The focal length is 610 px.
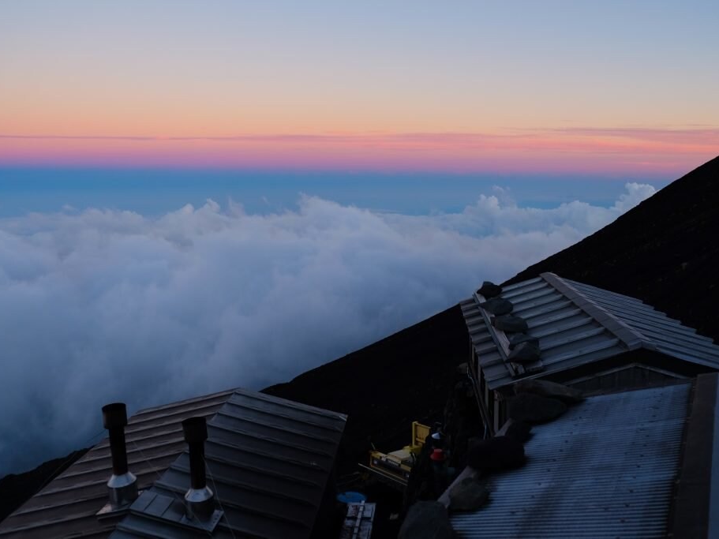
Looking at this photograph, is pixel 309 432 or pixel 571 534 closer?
pixel 571 534

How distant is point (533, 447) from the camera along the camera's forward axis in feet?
31.7

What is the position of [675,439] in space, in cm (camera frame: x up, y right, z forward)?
(-243, 450, 865)

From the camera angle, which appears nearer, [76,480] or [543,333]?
[76,480]

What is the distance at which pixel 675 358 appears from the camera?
12.3 metres

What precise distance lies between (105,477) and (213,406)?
3.17 metres

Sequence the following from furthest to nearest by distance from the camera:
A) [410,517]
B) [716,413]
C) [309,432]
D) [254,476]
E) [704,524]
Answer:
[309,432] > [254,476] > [716,413] > [410,517] > [704,524]

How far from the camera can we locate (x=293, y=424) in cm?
1479

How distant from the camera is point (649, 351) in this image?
12.4m

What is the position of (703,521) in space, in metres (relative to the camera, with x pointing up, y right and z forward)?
(-2.61, 3.56, 6.29)

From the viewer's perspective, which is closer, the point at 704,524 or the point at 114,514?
the point at 704,524

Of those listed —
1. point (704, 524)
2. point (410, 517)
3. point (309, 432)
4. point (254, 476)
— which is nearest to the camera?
point (704, 524)

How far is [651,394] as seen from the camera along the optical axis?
10.8m

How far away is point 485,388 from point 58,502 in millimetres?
10989

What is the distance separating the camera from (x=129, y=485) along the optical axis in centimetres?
1069

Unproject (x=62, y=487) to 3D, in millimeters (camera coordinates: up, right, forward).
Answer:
(-4353, -5926, 12121)

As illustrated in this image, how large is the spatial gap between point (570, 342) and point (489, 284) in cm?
704

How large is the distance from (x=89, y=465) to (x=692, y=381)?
40.1 feet

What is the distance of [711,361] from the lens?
44.5 ft

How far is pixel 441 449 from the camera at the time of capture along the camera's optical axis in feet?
55.8

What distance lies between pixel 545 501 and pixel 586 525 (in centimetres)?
85

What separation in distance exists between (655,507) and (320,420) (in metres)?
9.59

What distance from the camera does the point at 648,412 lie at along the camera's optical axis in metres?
10.0
